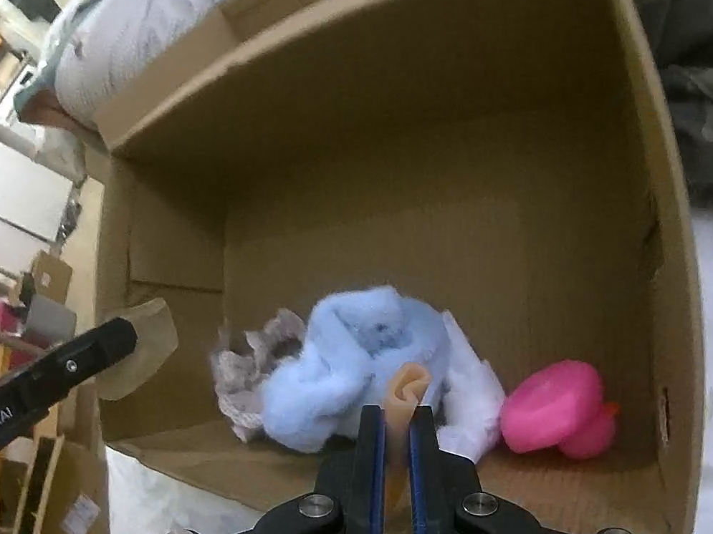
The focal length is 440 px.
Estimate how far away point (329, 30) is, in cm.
14.5
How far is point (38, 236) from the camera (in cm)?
194.0
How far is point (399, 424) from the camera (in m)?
0.121
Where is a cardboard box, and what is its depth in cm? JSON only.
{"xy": [453, 127], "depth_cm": 22.9}
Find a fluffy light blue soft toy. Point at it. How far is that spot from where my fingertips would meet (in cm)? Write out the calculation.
Where the fingertips would meet: pixel (400, 430), depth ≈ 12.9 cm
Fluffy light blue soft toy: pixel (362, 333), depth ≈ 17.9 cm
Ahead = object depth - fingertip depth = 17.9 - 12.9 = 5.0 cm
Right of the fingertips ≈ -1.5 cm
Down from the fingertips ≈ -2.6 cm
Straight-line distance = √(ahead² + right² + down²) = √(5.0² + (-1.5)² + (-2.6)²) = 5.8 cm
